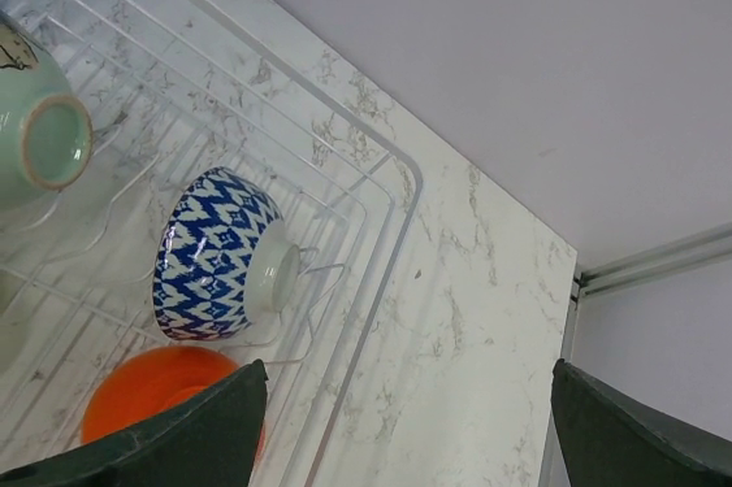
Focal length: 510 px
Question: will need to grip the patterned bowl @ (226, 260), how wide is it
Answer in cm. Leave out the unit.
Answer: 9

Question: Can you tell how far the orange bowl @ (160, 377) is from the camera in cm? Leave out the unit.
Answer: 30

